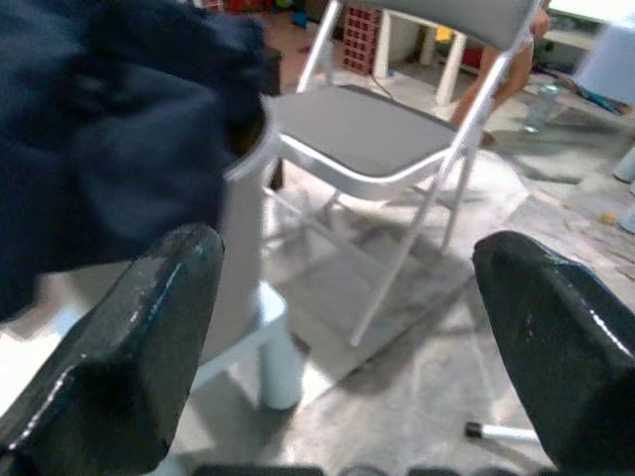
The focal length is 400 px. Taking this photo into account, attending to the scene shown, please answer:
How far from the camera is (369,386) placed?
833 mm

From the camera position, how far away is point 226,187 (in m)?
0.317

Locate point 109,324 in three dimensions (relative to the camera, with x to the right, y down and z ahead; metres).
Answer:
(-0.031, 0.013, 0.061)

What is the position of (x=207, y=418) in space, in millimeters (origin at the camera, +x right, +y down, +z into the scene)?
(-211, 350, 772)

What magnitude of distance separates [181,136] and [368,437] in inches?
26.55

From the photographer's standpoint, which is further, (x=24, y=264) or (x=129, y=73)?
(x=129, y=73)

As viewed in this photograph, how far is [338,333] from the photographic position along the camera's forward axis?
0.920 meters

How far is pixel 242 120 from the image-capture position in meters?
0.424

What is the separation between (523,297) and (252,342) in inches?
21.73

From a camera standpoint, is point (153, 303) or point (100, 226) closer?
point (153, 303)

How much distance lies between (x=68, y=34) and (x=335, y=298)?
2.605 feet

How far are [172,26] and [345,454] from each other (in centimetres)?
71.7

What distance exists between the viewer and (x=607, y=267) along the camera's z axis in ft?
3.680

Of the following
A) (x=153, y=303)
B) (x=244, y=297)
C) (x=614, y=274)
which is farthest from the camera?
(x=614, y=274)

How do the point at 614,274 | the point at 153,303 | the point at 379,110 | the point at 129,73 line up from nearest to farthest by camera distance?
the point at 153,303
the point at 129,73
the point at 379,110
the point at 614,274

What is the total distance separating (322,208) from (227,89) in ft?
2.828

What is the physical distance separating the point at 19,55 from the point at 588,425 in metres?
0.328

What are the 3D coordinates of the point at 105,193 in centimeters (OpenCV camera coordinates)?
(-14.6, -2.9, 27.6)

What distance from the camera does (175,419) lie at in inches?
2.92

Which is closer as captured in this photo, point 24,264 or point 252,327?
point 24,264

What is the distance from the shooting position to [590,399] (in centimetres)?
6.2

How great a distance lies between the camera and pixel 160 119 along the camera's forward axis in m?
0.299

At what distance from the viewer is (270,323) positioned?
598 mm
